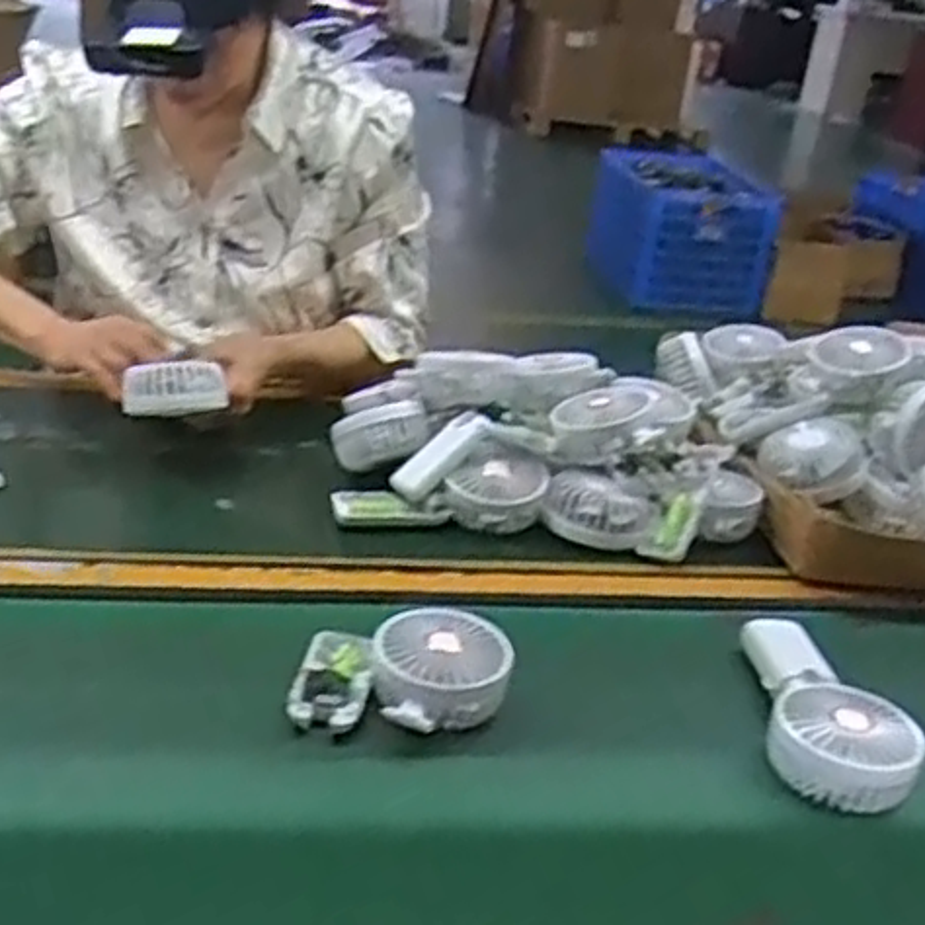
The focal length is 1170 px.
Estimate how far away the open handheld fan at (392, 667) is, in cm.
74.8
